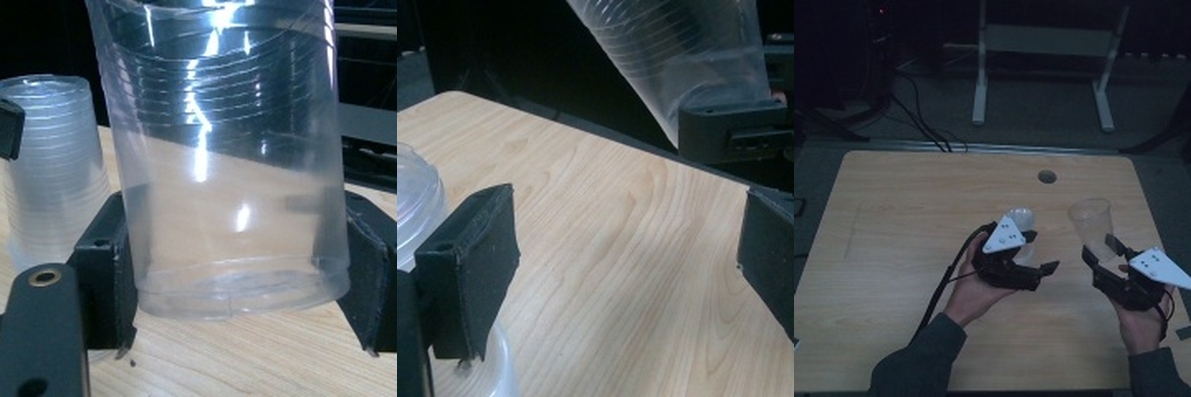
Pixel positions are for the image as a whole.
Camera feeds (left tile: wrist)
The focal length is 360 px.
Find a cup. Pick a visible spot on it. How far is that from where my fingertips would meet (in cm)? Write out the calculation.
Where the fingertips would meet: at (226, 225), depth ~ 11.2 cm
Cup: at (224, 156), depth ~ 7.5 cm
Ahead = object depth - fingertip depth = 7.5 - 11.2 = -3.7 cm
Right of the fingertips ~ -0.3 cm
Down from the fingertips ~ -1.7 cm
Total distance = sqrt(ahead**2 + right**2 + down**2) = sqrt((-3.7)**2 + (-0.3)**2 + (-1.7)**2) = 4.1 cm
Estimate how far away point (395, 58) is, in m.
1.680
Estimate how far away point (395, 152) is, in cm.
200.2
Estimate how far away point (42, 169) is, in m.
0.180
